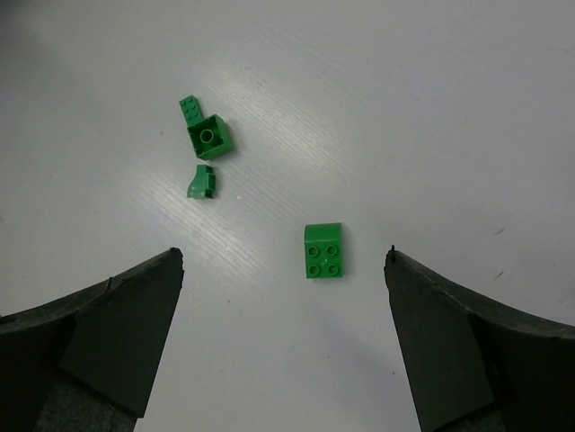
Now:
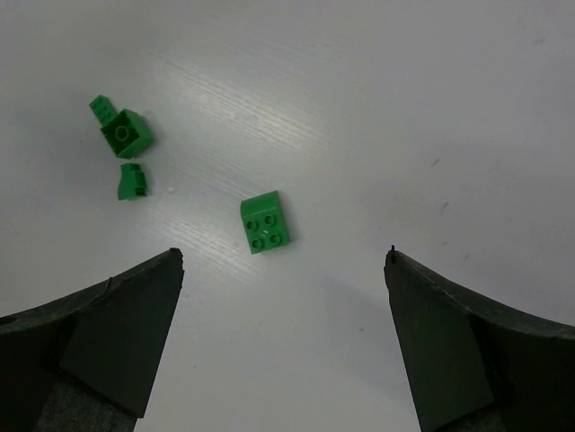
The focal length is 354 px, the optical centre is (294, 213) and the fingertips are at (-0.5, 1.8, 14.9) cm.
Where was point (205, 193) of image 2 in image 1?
[270, 209]
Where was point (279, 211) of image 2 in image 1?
[340, 244]
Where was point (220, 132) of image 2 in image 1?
[298, 156]
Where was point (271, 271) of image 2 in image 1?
[319, 298]
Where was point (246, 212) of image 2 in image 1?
[310, 238]
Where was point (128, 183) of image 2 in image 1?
[200, 183]
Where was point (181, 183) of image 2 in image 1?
[250, 194]
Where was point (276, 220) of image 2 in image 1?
[337, 252]
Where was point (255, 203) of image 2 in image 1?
[319, 231]
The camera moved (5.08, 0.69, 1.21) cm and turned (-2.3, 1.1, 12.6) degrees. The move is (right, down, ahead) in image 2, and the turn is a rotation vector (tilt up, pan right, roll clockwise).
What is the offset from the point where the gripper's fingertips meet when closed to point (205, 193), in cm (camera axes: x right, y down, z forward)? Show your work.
Same point in image 1: (270, 209)
Lens distortion: small
Without the rotation = (270, 209) rotated by (2.3, -1.1, -12.6) degrees = (261, 201)
Parallax in x = 261 - 205 = 56 px
Pixels from centre = 261 - 294 = -33 px
Depth = (focal length * move right - pixels from centre * move ahead) / parallax = (354 * 5.08 - (-33) * 1.21) / 56 = (1798.32 - (-39.93)) / 56 = 1838.25 / 56 = 32.8 cm
Right of the camera = (x - centre x) * depth / focal length = (205 - 294) * 32.8 / 354 = -8.2 cm
Down from the camera = (y - centre y) * depth / focal length = (193 - 213) * 32.8 / 354 = -1.9 cm
From the fingertips = (right, down, depth) - fingertips = (-8.2, -1.9, 32.8) - (-0.5, 1.8, 14.9) = (-7.7, -3.7, 17.9) cm
Between the fingers? no
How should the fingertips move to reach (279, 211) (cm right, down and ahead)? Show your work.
Same point in image 1: (340, 244)
Lens distortion: small
Without the rotation = (340, 244) rotated by (2.3, -1.1, -12.6) degrees = (337, 220)
Parallax in x = 337 - 279 = 58 px
Pixels from centre = 337 - 294 = 43 px
Depth = (focal length * move right - pixels from centre * move ahead) / parallax = (354 * 5.08 - 43 * 1.21) / 58 = (1798.32 - 52.03) / 58 = 1746.29 / 58 = 30.1 cm
Right of the camera = (x - centre x) * depth / focal length = (279 - 294) * 30.1 / 354 = -1.3 cm
Down from the camera = (y - centre y) * depth / focal length = (211 - 213) * 30.1 / 354 = -0.2 cm
From the fingertips = (right, down, depth) - fingertips = (-1.3, -0.2, 30.1) - (-0.5, 1.8, 14.9) = (-0.8, -2.0, 15.2) cm
Between the fingers? no
